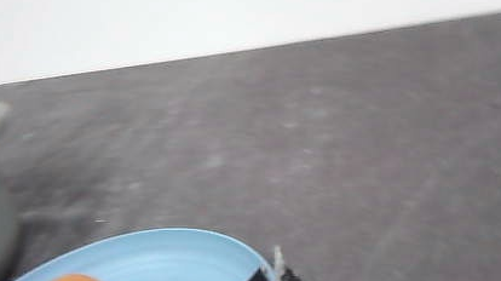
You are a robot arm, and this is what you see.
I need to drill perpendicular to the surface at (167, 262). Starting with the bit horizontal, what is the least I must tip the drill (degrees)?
Around 67 deg
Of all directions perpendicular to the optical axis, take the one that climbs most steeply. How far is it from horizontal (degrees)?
Around 65 deg
